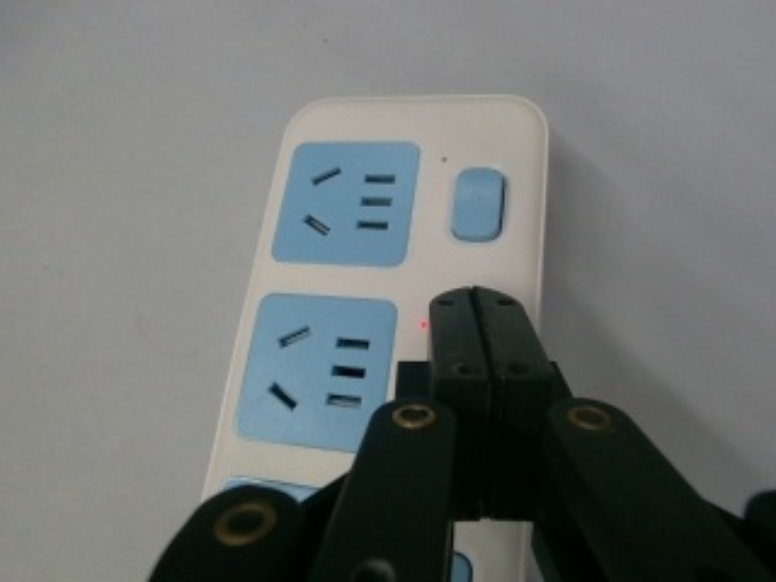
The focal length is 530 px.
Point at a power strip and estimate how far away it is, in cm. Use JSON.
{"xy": [403, 219], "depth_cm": 12.5}
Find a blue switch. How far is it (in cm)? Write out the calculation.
Location: (478, 180)
Edges: (454, 204), (503, 204)
Size in pixels = 503 - 454 = 49 px
Physical size ≈ 1.1 cm
Depth = focal length × physical size / size in pixels = 530 × 1.1 / 49 = 11.9 cm
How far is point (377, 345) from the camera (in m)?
0.117
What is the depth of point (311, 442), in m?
0.113
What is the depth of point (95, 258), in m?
0.178
